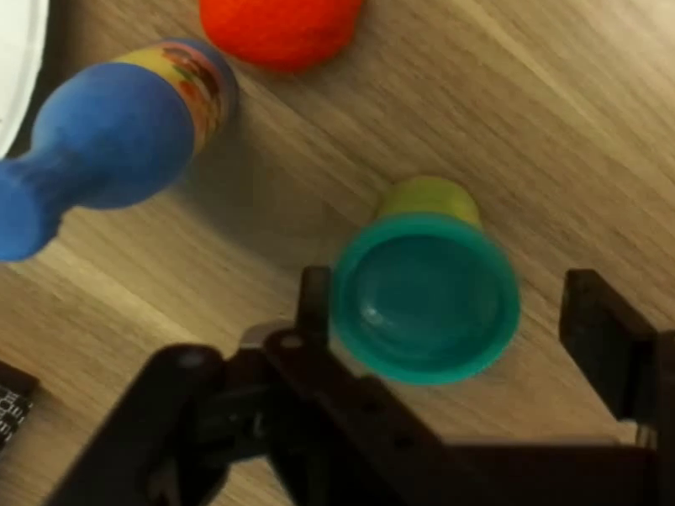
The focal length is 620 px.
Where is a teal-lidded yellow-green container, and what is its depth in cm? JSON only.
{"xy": [424, 298], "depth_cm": 16.8}
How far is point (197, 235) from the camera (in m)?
0.222
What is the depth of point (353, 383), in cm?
10.0
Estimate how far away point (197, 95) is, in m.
0.161
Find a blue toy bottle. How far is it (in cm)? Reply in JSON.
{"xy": [134, 115], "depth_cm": 13.1}
